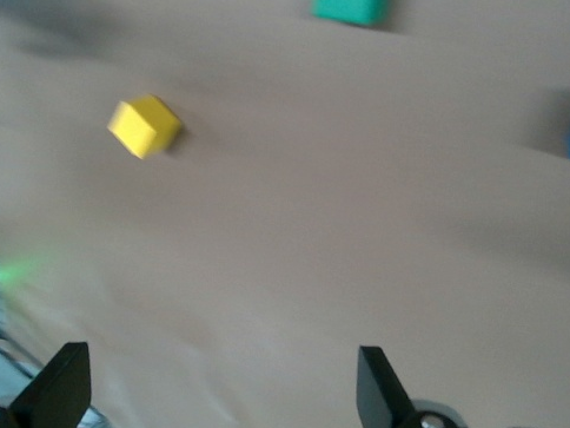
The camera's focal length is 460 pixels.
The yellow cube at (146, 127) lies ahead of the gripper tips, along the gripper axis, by 37.5 centimeters.
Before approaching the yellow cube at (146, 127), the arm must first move 11.4 centimeters to the left and 8.8 centimeters up.
